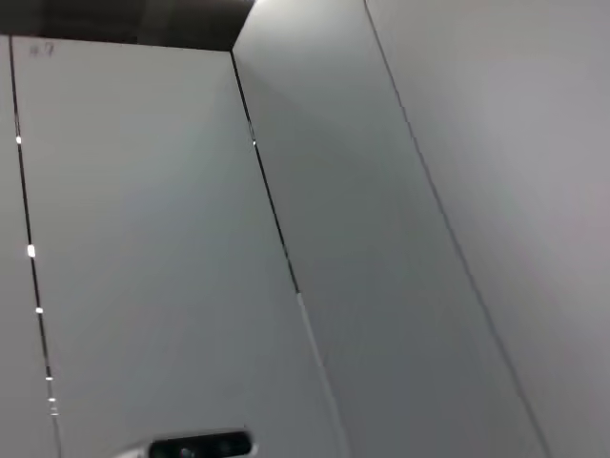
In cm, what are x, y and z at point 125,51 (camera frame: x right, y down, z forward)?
(-35.0, -33.7, 109.6)

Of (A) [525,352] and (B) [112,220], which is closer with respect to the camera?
(A) [525,352]

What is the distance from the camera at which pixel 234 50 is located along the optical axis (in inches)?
47.74

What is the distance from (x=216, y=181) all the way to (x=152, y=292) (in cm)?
24.3

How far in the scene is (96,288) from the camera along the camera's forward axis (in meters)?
0.895

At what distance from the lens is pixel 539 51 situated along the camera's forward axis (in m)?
0.565

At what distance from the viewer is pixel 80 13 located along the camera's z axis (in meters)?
2.286

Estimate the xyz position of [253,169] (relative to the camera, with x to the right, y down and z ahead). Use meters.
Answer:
(-0.111, -0.116, 1.096)

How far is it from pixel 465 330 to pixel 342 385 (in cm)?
30.1

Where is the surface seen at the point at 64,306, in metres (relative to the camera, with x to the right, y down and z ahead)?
(-0.368, 0.114, 0.867)

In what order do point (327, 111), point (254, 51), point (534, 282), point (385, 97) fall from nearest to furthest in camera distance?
point (534, 282) → point (385, 97) → point (327, 111) → point (254, 51)

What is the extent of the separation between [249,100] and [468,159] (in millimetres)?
610

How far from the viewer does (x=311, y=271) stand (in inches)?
37.88

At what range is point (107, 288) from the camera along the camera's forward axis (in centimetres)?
90.0

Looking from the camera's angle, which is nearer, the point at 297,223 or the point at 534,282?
the point at 534,282

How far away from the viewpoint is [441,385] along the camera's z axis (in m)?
0.706

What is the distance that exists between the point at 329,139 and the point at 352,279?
8.62 inches

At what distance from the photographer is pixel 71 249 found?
35.60 inches

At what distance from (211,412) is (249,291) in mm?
208

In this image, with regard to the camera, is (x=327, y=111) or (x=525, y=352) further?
(x=327, y=111)

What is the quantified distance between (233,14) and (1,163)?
6.241 ft

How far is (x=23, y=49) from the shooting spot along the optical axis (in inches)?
40.09

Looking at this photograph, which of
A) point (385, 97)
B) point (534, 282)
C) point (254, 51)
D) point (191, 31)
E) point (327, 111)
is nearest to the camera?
point (534, 282)
